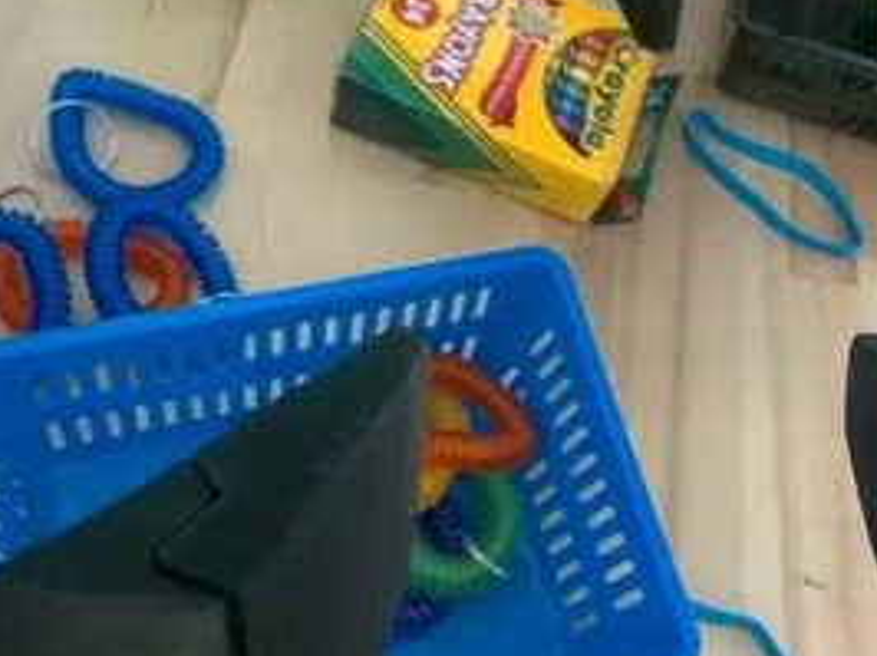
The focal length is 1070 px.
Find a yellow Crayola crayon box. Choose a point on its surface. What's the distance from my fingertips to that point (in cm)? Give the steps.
Where the fingertips would meet: pixel (661, 370), depth ≈ 10.9 cm
Yellow Crayola crayon box: pixel (496, 67), depth ≈ 35.7 cm
Forward = object depth - fingertip depth = 35.7 - 10.9 = 24.8 cm
Right of the fingertips ≈ -3.1 cm
Down from the fingertips ≈ -5.9 cm
Total distance = √(forward² + right² + down²) = √(24.8² + (-3.1)² + (-5.9)²) = 25.7 cm
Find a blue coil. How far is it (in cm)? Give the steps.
Location: (87, 87)
Opposite edges: (51, 138), (219, 138)
Apparent size = 219 - 51 = 168 px
True size ≈ 4.9 cm
Distance from the camera = focal length × true size / apparent size = 1070 × 4.9 / 168 = 31.2 cm
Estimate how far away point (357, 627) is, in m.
0.08
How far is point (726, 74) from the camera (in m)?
0.40
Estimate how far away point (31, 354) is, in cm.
24.2
